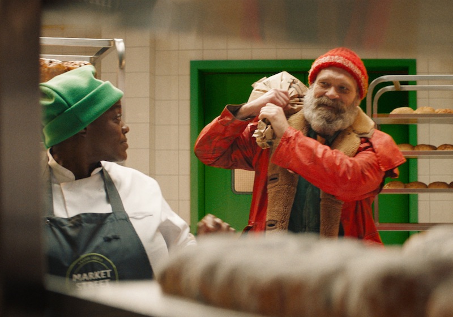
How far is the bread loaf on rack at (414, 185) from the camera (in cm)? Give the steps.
Edges: (405, 186), (427, 186)
Real size ≈ 14.6 cm
Size in the image = 427 - 405 = 22 px
Focal length ≈ 470 px
Distance = focal length · real size / size in the image = 470 · 14.6 / 22 = 311.9 cm
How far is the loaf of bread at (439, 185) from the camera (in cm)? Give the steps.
Edges: (428, 185), (448, 185)
Real size ≈ 13.2 cm
Size in the image = 448 - 428 = 20 px
Distance = focal length · real size / size in the image = 470 · 13.2 / 20 = 310.2 cm
